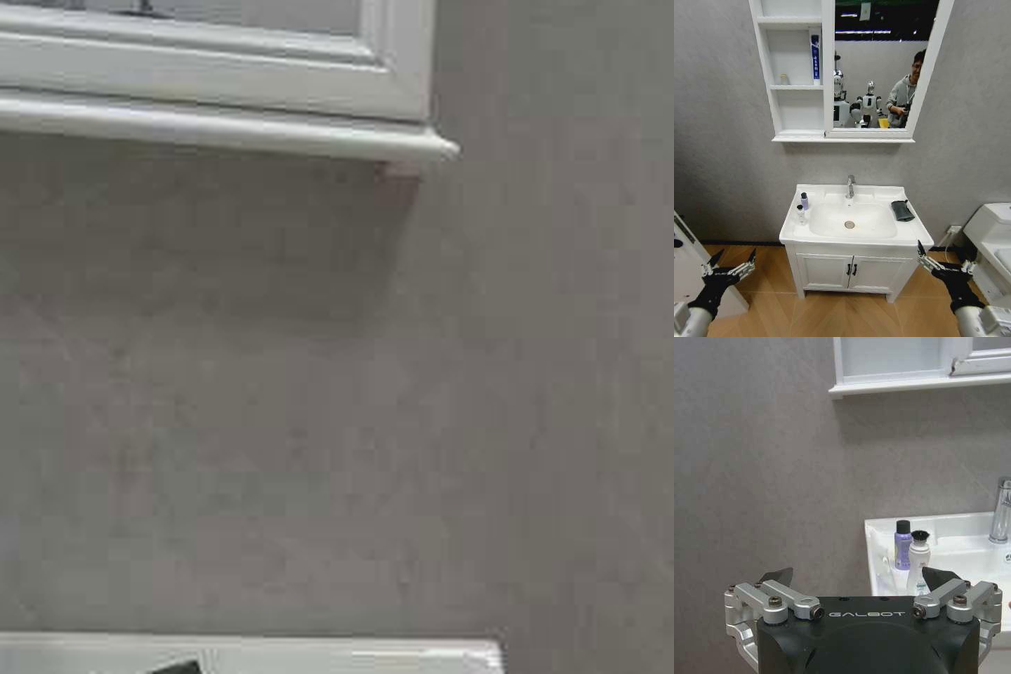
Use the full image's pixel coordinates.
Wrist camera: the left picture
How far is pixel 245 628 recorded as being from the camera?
85.3 centimetres

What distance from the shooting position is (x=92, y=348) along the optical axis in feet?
2.72

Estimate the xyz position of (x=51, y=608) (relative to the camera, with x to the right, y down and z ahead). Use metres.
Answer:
(-0.219, 0.211, 0.838)

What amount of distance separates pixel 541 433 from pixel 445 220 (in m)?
0.19

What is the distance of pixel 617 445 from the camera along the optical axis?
876mm

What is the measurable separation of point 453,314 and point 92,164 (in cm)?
29.2

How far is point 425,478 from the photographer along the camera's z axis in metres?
0.86

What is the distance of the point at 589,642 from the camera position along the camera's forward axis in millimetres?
885

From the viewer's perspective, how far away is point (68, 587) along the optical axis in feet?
2.75

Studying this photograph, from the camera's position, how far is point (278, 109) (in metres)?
0.73

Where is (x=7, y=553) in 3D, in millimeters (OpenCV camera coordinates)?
(-250, 166, 832)

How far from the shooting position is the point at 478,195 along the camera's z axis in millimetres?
852

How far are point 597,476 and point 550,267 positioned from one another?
0.574 ft

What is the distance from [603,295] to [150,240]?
14.00 inches

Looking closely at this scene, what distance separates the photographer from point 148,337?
83.3cm

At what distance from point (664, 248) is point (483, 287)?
0.15m

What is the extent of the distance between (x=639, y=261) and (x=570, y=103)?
136mm

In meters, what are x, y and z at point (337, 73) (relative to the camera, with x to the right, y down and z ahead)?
(0.002, -0.170, 0.724)
